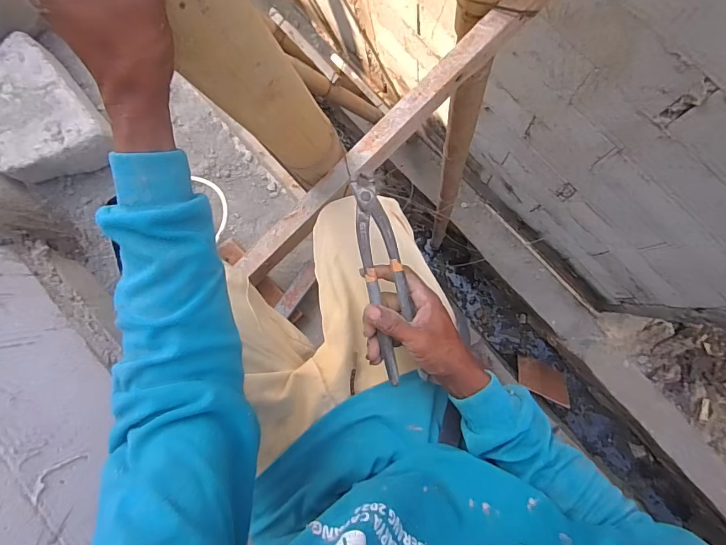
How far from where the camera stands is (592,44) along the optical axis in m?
0.963

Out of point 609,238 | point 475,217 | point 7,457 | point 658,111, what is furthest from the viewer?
point 475,217

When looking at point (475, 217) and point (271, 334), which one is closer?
point (271, 334)

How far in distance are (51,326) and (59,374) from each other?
0.352 feet

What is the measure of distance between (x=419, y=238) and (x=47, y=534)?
2578 mm

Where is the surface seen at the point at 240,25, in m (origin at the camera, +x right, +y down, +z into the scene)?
(-0.101, -0.204, 0.343)

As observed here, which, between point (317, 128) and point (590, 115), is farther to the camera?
point (590, 115)

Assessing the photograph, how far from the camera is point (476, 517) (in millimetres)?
390

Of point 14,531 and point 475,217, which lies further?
point 475,217

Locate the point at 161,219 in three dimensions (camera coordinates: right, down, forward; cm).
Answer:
(-14.2, -3.7, 29.3)

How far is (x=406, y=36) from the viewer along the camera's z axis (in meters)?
1.694

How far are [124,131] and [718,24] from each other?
0.938 metres

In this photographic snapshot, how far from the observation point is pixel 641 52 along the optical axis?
0.865 metres

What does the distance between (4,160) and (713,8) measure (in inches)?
49.86

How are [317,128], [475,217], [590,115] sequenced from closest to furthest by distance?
[317,128] → [590,115] → [475,217]

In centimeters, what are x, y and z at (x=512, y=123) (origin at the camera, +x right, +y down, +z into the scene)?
(55.0, -54.8, 153.1)

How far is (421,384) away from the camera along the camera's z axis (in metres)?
0.479

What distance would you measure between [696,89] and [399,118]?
64.3 centimetres

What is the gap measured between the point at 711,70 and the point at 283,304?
0.911m

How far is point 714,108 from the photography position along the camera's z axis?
2.737 ft

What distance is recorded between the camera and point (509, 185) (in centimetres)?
205.0

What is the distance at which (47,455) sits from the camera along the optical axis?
18.48 inches

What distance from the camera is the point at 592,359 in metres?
2.464
